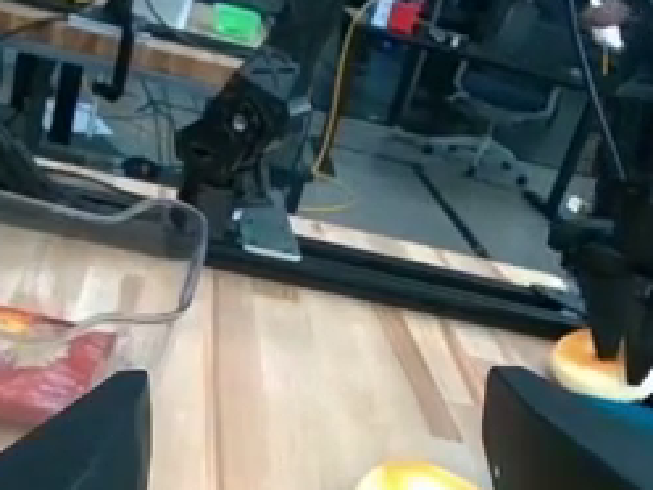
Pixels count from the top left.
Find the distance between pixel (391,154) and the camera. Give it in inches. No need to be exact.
Looks like 185 in.

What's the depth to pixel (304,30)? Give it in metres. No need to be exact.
0.65 m from the camera.

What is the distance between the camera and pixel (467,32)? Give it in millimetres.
Somewhere near 4228 mm.

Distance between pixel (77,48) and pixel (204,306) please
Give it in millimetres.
Around 1151 mm, point to point.

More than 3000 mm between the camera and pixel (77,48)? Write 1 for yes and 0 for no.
0

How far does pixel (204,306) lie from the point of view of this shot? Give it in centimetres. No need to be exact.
64 cm from the camera.

